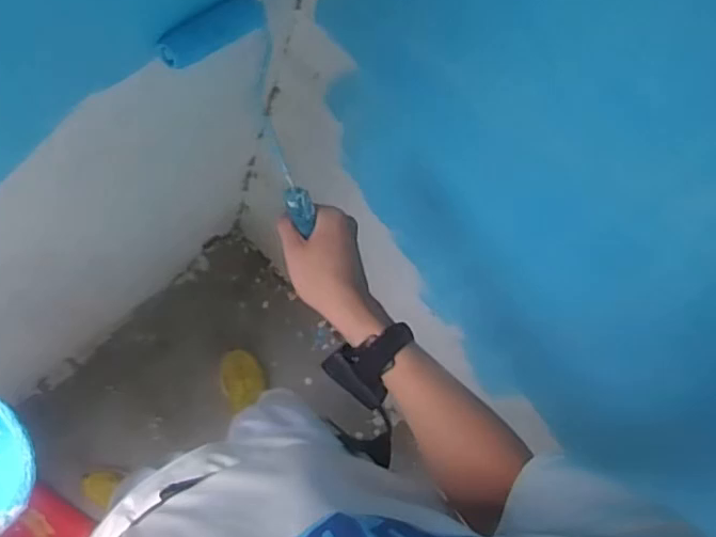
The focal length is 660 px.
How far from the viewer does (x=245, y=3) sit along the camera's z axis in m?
0.53

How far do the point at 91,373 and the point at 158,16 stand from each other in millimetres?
1429

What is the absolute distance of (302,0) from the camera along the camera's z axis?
667 mm

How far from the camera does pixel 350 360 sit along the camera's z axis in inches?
24.60

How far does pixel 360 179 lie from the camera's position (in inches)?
36.59

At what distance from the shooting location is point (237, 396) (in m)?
1.69

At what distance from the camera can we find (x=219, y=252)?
1.87 meters

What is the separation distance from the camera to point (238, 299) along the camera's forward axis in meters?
1.81

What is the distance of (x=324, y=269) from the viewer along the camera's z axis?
2.067ft

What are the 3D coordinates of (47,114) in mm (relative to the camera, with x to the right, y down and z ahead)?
(-230, -112, 437)

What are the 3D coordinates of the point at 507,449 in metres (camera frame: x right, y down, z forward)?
(0.142, 0.162, 0.562)

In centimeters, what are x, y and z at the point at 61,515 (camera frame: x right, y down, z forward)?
(-73.1, 71.8, 158.7)

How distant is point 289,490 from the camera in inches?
17.59
